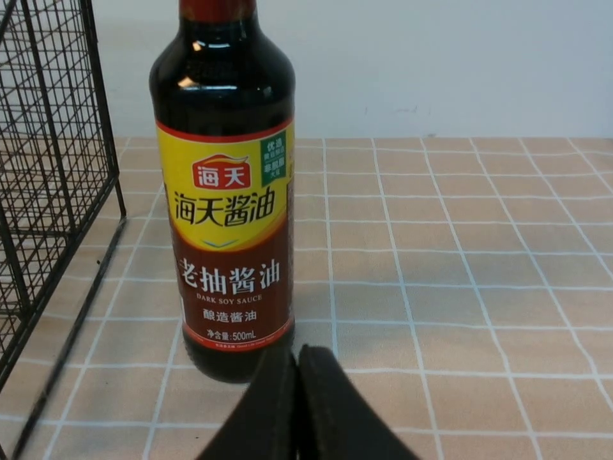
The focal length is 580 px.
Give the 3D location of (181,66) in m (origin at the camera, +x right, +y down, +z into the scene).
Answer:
(-0.051, -0.068, 0.237)

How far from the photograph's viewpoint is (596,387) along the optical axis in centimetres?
34.8

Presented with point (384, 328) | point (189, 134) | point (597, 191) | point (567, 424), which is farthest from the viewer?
point (597, 191)

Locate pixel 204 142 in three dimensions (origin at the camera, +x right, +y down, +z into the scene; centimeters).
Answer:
(-4.3, -3.7, 24.3)

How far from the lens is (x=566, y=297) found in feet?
1.367

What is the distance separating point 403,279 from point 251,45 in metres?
0.233

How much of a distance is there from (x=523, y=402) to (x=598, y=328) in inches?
13.15

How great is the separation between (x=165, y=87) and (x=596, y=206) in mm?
421

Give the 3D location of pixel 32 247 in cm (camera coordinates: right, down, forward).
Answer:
(-20.1, 1.3, 41.5)

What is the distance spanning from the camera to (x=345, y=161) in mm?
573

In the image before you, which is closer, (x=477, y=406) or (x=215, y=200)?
(x=477, y=406)

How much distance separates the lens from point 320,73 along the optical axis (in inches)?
23.21

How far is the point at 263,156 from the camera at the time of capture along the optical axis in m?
0.253

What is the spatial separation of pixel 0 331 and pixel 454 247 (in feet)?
1.067

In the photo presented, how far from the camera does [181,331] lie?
36.7cm

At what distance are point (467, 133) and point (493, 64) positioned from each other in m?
0.078

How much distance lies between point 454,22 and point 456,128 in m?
0.116

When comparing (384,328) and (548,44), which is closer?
(384,328)

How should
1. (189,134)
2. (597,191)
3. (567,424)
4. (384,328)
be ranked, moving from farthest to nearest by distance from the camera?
1. (597,191)
2. (384,328)
3. (189,134)
4. (567,424)

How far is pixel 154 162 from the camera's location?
557 millimetres

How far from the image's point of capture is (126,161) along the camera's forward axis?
1.828 feet

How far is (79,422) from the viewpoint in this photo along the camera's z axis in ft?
1.009

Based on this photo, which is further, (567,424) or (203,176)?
(203,176)
